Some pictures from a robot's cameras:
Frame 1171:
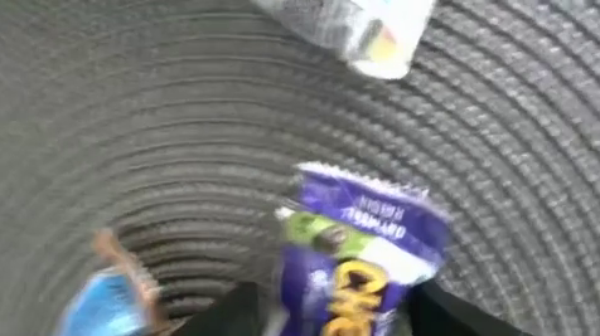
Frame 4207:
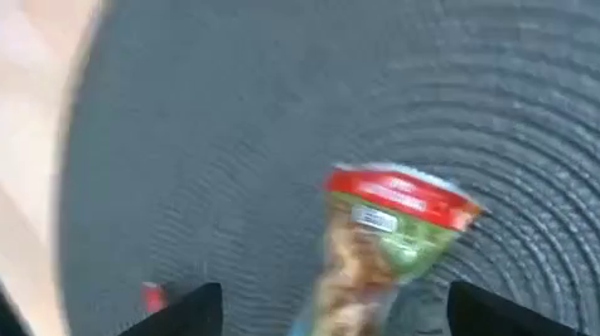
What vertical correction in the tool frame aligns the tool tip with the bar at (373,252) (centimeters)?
1.1 cm up in the wrist view.
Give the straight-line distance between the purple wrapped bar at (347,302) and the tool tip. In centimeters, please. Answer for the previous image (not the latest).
1.7 cm from the fingertips.
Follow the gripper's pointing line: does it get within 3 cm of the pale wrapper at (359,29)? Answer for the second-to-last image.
no
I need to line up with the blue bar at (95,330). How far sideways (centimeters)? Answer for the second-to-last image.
My estimate is 6.5 cm left.
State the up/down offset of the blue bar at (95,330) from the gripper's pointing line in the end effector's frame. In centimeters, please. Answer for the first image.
Approximately 0.9 cm down.
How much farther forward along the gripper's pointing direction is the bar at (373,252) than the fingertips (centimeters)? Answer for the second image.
I'd say 0.5 cm.
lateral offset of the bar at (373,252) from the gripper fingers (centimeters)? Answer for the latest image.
Probably 1.1 cm right.
